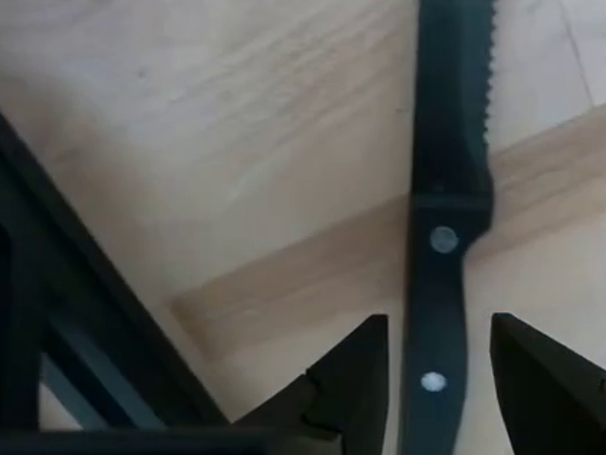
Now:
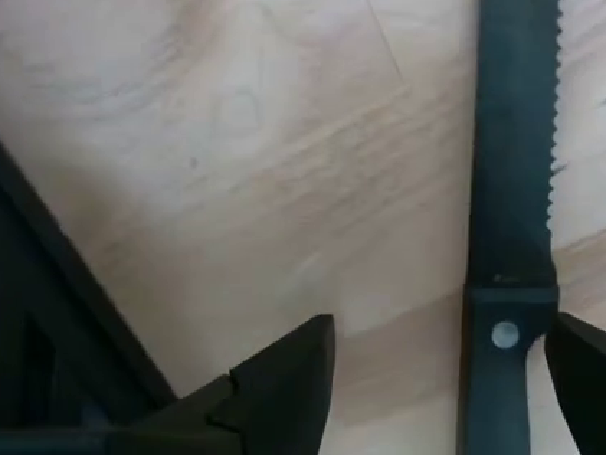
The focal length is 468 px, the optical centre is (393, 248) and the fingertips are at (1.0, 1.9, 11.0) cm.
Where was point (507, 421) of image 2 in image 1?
[447, 322]
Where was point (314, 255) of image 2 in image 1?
[258, 164]
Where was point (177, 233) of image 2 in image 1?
[129, 143]
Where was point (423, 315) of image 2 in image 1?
[364, 222]
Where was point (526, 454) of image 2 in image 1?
[461, 346]
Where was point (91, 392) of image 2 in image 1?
[58, 301]
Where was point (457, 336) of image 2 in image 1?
[397, 240]
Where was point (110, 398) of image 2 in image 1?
[89, 313]
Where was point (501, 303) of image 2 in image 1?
[439, 209]
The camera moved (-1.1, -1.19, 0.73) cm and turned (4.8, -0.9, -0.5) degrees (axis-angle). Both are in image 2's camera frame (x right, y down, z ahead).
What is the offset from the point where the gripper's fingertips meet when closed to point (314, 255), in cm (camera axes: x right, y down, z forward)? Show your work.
Match in image 1: (258, 164)
Lens distortion: small
Without the rotation = (258, 164) rotated by (-4.8, 0.9, 0.5) degrees = (268, 203)
Parallax in y = 203 - 255 = -52 px
Pixels from centre = 203 - 248 = -45 px
Depth = (focal length · move down - pixels from centre · move ahead) / parallax = (468 · (-1.19) - (-45) · 0.73) / (-52) = (-556.92 - (-32.85)) / (-52) = -524.07 / (-52) = 10.1 cm
Right of the camera = (x - centre x) · depth / focal length = (314 - 393) · 10.1 / 468 = -1.7 cm
Down from the camera = (y - centre y) · depth / focal length = (255 - 248) · 10.1 / 468 = 0.2 cm
From the fingertips = (right, down, depth) - fingertips = (-1.7, 0.2, 10.1) - (1.0, 1.9, 11.0) = (-2.7, -1.7, -0.9) cm
Between the fingers? no
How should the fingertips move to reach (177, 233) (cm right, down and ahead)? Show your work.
Match in image 1: (129, 143)
Lens distortion: small
Without the rotation = (129, 143) rotated by (-4.8, 0.9, 0.5) degrees = (143, 182)
Parallax in y = 182 - 233 = -51 px
Pixels from centre = 182 - 248 = -66 px
Depth = (focal length · move down - pixels from centre · move ahead) / parallax = (468 · (-1.19) - (-66) · 0.73) / (-51) = (-556.92 - (-48.18)) / (-51) = -508.74 / (-51) = 10.0 cm
Right of the camera = (x - centre x) · depth / focal length = (177 - 393) · 10.0 / 468 = -4.6 cm
Down from the camera = (y - centre y) · depth / focal length = (233 - 248) · 10.0 / 468 = -0.3 cm
From the fingertips = (right, down, depth) - fingertips = (-4.6, -0.3, 10.0) - (1.0, 1.9, 11.0) = (-5.6, -2.2, -1.0) cm
Between the fingers? no
